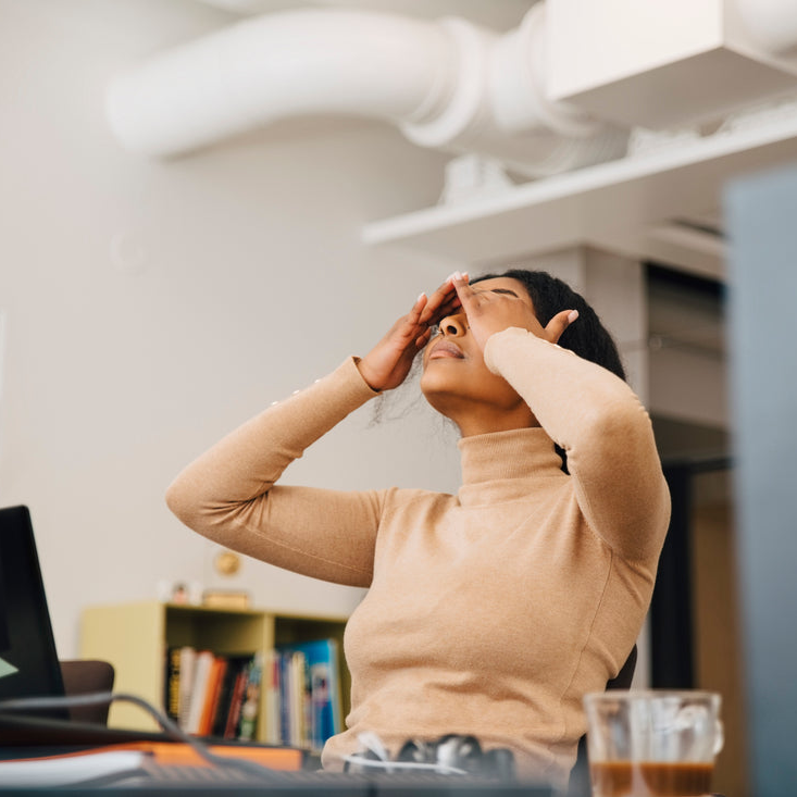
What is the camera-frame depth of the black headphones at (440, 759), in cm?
86.7
